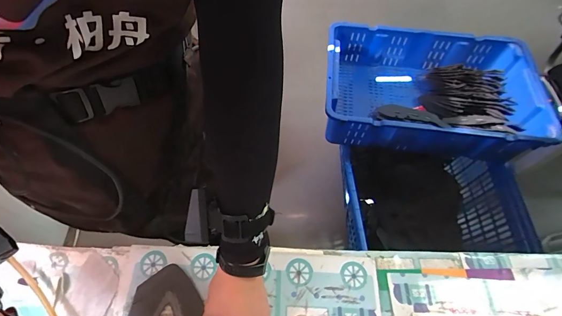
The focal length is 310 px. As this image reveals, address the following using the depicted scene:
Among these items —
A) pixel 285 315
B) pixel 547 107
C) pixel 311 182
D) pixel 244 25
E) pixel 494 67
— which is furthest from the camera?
pixel 311 182

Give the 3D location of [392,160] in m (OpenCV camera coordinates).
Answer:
(0.433, 0.007, 1.244)

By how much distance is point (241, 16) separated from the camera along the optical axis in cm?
31.5

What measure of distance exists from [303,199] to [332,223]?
17.1 cm

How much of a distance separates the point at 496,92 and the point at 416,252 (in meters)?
0.904

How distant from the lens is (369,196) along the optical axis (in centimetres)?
125.7

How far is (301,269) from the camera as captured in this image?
0.497m

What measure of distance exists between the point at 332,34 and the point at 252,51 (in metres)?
0.843

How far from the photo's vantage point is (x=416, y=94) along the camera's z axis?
3.826 ft

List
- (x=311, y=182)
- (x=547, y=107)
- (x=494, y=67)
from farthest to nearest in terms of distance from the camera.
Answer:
(x=311, y=182), (x=494, y=67), (x=547, y=107)

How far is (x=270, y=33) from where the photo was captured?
1.014 feet

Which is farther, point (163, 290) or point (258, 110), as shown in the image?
point (163, 290)

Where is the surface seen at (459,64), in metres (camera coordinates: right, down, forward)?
(0.626, -0.328, 1.123)

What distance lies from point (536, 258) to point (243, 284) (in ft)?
1.686

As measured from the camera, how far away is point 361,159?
4.251 ft

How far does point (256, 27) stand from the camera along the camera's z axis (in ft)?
1.028

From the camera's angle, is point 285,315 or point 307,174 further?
point 307,174

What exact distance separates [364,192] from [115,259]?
985 mm

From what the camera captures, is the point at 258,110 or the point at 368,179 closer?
the point at 258,110

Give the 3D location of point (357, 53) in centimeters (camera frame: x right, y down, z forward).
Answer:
(28.2, -39.0, 117.4)

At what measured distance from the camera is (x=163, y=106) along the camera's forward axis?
0.366 metres

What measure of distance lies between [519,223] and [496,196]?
11.8 centimetres

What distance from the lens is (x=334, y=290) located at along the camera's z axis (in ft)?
1.600
